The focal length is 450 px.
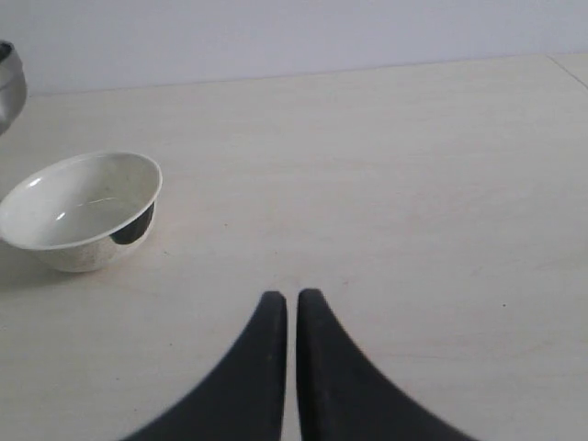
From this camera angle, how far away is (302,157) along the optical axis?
0.490m

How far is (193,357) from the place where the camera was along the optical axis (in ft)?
0.988

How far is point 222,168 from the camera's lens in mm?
482

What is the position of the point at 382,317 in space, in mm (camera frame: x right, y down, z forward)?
(63, 80, 317)

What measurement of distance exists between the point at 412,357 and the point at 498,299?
82 mm

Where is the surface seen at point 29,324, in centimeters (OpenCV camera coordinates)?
(-19.1, 8.9, 33.2)

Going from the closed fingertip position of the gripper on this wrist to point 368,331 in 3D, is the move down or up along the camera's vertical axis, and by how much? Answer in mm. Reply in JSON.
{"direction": "down", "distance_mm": 56}

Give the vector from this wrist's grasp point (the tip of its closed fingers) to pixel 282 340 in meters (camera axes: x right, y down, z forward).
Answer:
(-0.002, -0.004, -0.029)

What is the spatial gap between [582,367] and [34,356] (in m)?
0.354

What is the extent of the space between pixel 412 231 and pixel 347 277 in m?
0.078

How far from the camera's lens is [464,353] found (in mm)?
291

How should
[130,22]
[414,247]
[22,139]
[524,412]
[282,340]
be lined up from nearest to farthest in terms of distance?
[282,340] → [524,412] → [414,247] → [22,139] → [130,22]

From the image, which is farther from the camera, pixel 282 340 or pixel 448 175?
pixel 448 175

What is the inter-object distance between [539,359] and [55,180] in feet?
1.291

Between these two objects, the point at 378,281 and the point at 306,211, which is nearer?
the point at 378,281

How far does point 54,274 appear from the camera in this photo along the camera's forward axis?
14.61 inches

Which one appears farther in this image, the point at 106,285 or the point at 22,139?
the point at 22,139

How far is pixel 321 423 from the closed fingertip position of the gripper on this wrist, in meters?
0.058

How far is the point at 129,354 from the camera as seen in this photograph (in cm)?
30.7

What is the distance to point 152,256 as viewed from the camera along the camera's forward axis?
1.247 feet

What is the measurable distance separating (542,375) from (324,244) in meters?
0.175

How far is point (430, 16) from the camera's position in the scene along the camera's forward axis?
628 mm

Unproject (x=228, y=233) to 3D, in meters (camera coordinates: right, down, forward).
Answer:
(-0.057, 0.028, 0.397)

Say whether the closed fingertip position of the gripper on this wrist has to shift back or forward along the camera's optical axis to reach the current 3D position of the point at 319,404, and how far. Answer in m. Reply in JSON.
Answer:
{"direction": "back", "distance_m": 0.052}

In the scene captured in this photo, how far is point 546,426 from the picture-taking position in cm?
25.2

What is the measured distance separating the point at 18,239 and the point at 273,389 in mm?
341

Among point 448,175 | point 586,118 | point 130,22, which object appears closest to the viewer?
point 448,175
